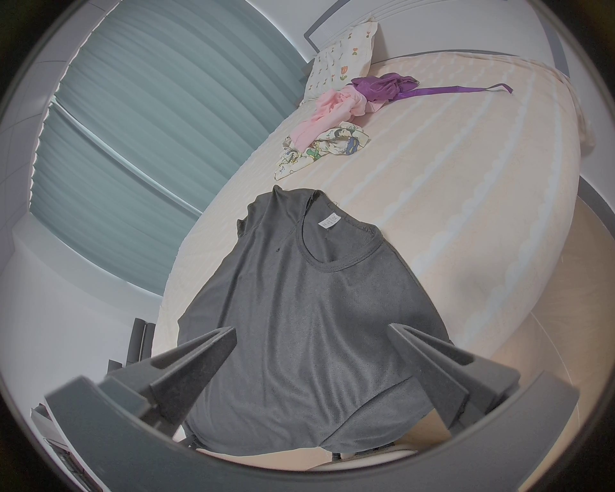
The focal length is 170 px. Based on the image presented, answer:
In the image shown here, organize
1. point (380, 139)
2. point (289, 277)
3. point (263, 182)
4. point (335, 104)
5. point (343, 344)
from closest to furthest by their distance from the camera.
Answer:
point (343, 344)
point (289, 277)
point (380, 139)
point (335, 104)
point (263, 182)

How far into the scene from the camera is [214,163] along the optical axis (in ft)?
4.378

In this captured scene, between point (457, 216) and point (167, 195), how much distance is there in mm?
1989

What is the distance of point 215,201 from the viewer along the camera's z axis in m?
1.080

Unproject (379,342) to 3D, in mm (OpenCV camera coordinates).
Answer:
(66, 88, 132)

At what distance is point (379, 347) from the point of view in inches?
5.10

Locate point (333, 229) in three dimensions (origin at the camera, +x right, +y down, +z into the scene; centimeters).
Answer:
(3.9, -2.4, 24.2)

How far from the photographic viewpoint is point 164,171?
1.171 meters

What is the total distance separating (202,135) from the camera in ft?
3.756

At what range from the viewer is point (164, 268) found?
1745 mm

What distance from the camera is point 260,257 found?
30.4cm

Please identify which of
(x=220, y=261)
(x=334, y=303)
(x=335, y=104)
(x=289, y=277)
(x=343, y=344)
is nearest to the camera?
(x=343, y=344)

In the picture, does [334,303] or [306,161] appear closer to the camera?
[334,303]

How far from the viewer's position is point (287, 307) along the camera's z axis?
221mm

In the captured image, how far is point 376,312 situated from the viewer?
0.146 meters

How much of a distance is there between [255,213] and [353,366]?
1.340 feet

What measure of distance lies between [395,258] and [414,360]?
11.7 cm

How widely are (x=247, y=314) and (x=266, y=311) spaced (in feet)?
0.144

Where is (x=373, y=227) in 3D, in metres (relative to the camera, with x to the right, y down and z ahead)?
(0.081, -0.022, 0.193)

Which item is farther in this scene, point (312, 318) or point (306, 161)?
point (306, 161)

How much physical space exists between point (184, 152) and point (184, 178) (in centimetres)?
24.7

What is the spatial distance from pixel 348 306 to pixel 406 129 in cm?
32.9

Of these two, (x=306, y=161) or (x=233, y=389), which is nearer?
(x=233, y=389)
